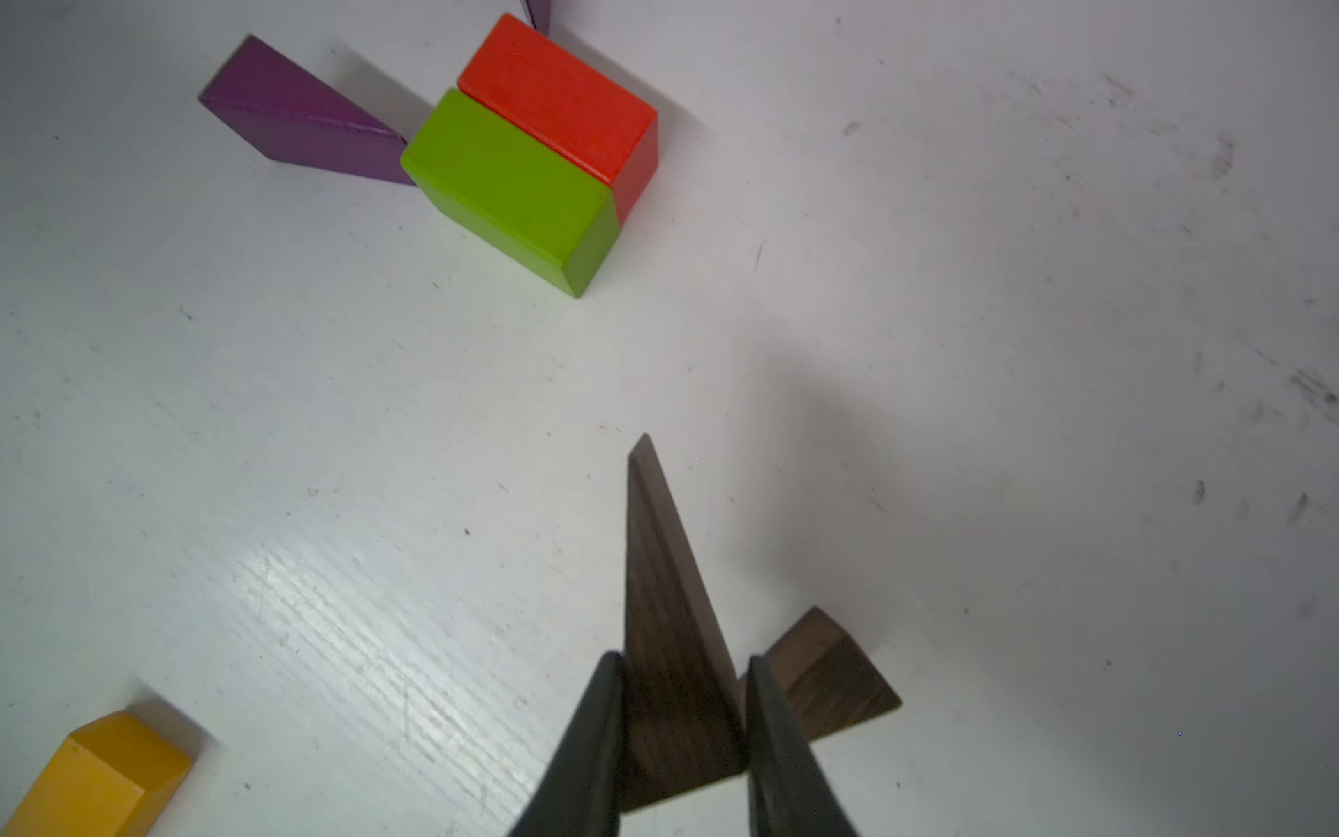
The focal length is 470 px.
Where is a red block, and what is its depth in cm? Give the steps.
Location: (527, 79)
Opposite edges: (542, 142), (599, 74)
Size in the image = sqrt((599 - 542)**2 + (142 - 74)**2) = 89 px
Actual size ~ 2.8 cm
Depth = focal length * actual size / size in the image = 470 * 2.8 / 89 = 14.8 cm
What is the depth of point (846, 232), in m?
0.182
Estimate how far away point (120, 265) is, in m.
0.166
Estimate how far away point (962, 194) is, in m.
0.187
